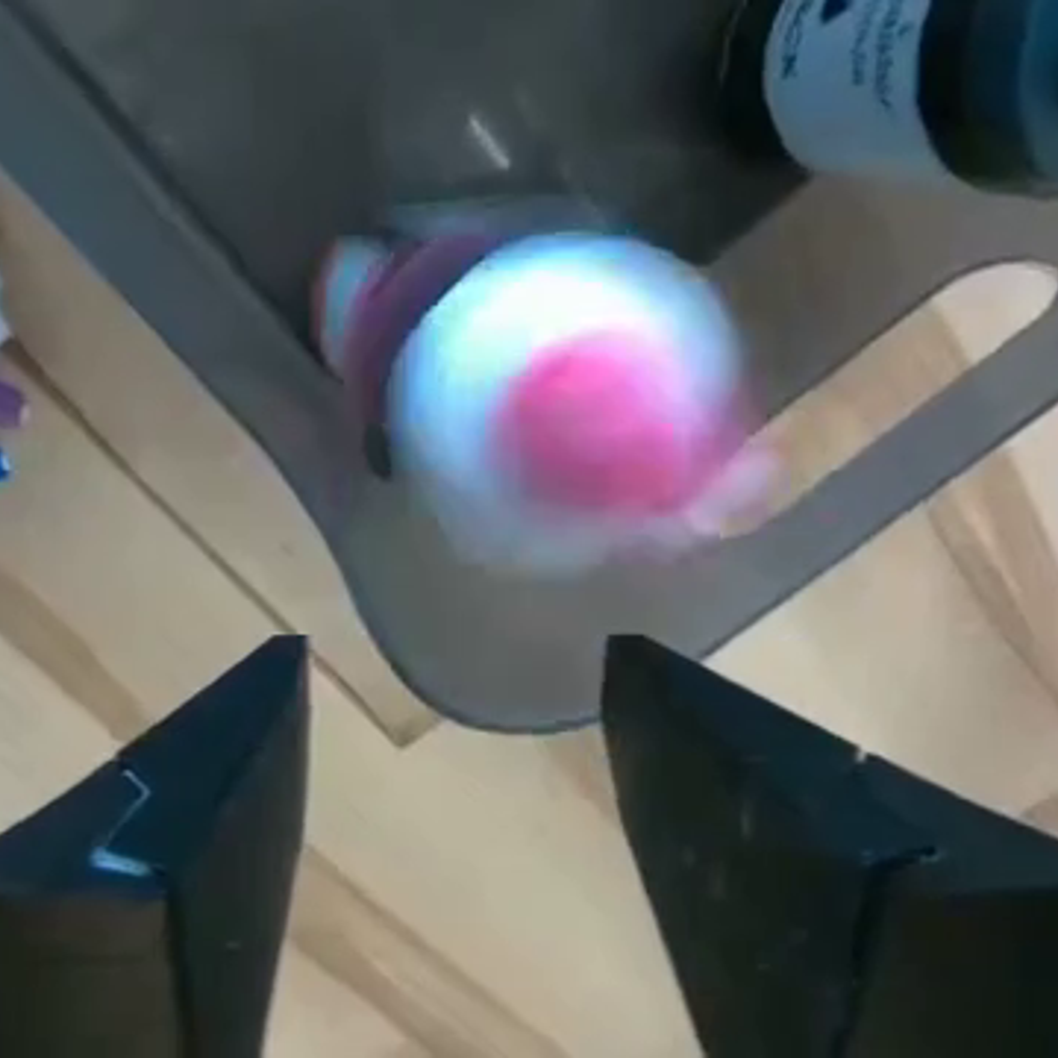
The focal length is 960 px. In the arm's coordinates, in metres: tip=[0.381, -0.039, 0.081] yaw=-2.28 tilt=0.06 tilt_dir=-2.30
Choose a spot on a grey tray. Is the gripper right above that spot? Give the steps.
Grey tray: pixel (862, 386)
Where the gripper would land: (412, 457)
Error right in the picture ≈ 0.094 m
Error up in the picture ≈ 0.013 m
Picture right, in the arm's axes = (cos(yaw), sin(yaw)) = (cos(-2.28), sin(-2.28)) = (-0.651, -0.759)
Picture up, in the arm's axes = (-sin(yaw), cos(yaw)) = (0.759, -0.651)
Move = error right * picture right + error up * picture up = 0.094 * (-0.651, -0.759) + 0.013 * (0.759, -0.651) = (-0.051, -0.080) m
New position = tip + move = (0.381, -0.039) + (-0.051, -0.080) = (0.330, -0.119) m
Length of the move = sqrt((-0.051)^2 + (-0.080)^2) = 0.095 m
Lined up (within 0.02 m)? 0.095 >= 0.02, so no
